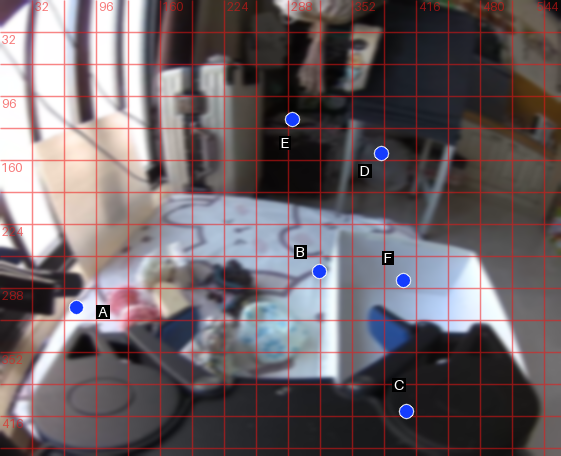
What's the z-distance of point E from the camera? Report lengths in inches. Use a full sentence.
Point E is at a depth of 45.4 inches.
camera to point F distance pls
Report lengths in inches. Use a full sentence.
The distance between the lens and point F is 17.5 inches.
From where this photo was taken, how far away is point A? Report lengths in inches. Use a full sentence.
The distance from the camera to point A is 14.7 inches.
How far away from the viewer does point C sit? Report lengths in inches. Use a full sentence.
The camera sees point C at a depth of 1.7 inches.
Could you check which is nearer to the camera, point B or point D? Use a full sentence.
Between point B and point D, the one that comes first in depth is point B.
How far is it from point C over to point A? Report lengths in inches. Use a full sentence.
A straight line from point C to point A would be 21.8 inches long.
